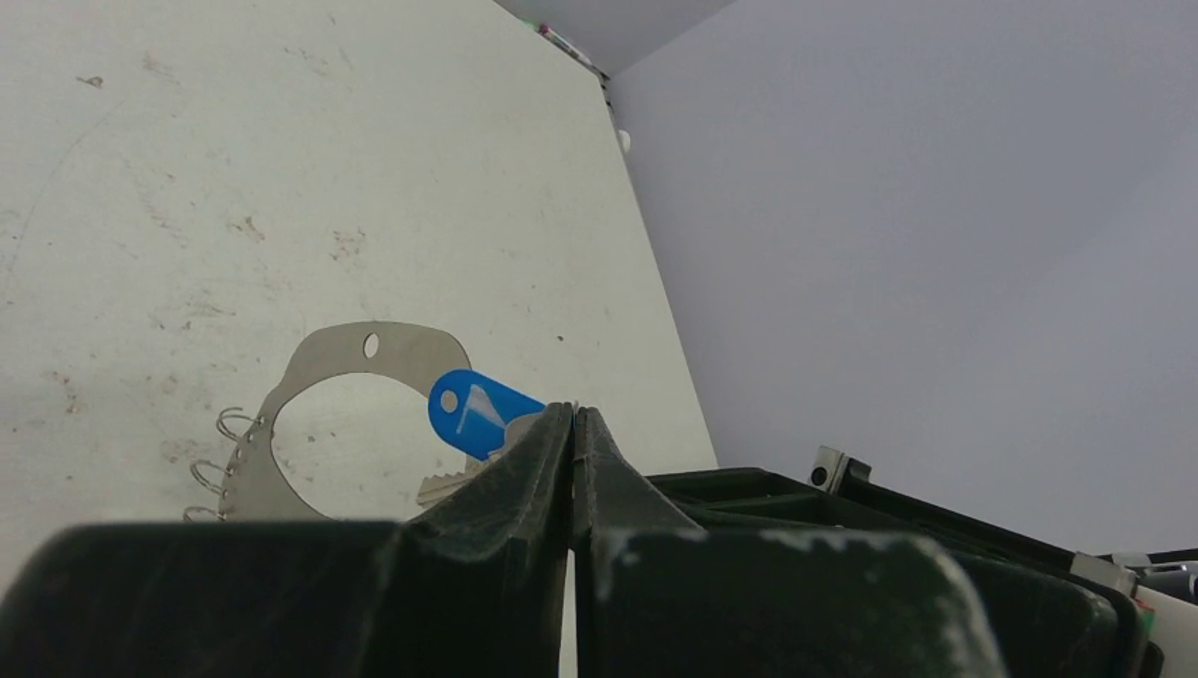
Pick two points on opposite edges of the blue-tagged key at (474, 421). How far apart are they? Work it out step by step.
True size ~ 2.1 cm
Endpoints: (460, 451), (495, 382)
Size in pixels = sqrt((495 - 460)**2 + (451 - 382)**2) = 77 px
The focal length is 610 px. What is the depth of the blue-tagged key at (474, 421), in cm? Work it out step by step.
Depth = focal length * true size / size in pixels = 610 * 2.1 / 77 = 16.6 cm
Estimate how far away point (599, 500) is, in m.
0.087
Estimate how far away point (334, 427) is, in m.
0.358
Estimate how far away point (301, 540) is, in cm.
3.3
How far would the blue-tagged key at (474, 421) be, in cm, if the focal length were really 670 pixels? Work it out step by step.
Depth = focal length * true size / size in pixels = 670 * 2.1 / 77 = 18.3 cm
